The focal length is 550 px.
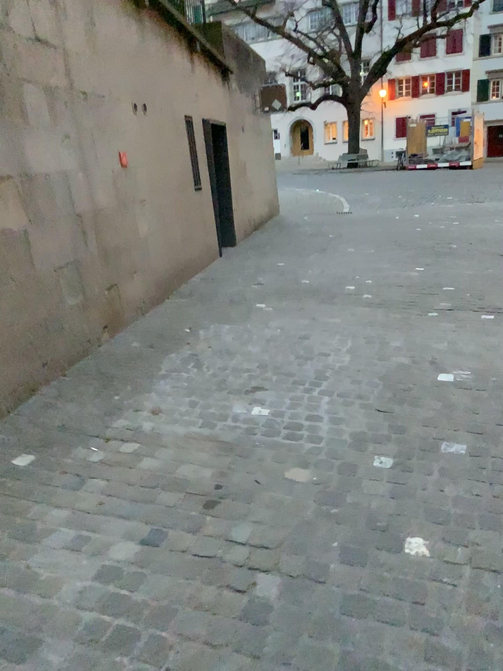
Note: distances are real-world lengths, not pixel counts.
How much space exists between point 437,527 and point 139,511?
1140 mm

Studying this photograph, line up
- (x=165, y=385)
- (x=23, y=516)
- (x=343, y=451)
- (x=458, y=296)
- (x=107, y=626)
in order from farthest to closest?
(x=458, y=296), (x=165, y=385), (x=343, y=451), (x=23, y=516), (x=107, y=626)

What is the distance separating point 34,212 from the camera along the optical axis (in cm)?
343

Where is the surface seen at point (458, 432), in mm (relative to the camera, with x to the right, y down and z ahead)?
(1023, 513, 2721)

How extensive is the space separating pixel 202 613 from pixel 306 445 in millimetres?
1089

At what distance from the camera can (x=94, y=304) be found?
4.17m

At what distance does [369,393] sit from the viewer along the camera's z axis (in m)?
3.20

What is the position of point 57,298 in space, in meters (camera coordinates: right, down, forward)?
(-1.28, -0.19, 3.67)

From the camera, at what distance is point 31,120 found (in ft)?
11.3

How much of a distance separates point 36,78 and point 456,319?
11.4ft

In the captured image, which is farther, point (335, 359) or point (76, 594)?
point (335, 359)

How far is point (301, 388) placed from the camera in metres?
3.30

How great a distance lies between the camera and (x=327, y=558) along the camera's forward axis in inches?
74.9

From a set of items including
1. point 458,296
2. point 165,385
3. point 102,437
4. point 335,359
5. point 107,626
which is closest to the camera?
point 107,626

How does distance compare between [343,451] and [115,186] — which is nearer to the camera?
[343,451]

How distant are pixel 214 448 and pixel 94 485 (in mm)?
580

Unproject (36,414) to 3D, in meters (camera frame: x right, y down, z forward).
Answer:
(-1.18, 0.48, 3.06)

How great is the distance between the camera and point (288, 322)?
14.9 ft

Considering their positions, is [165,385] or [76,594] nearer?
[76,594]

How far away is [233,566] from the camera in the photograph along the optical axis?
6.15 feet

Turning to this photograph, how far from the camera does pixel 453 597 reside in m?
1.72

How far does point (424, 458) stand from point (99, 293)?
276cm

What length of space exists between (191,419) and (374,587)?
1.42m
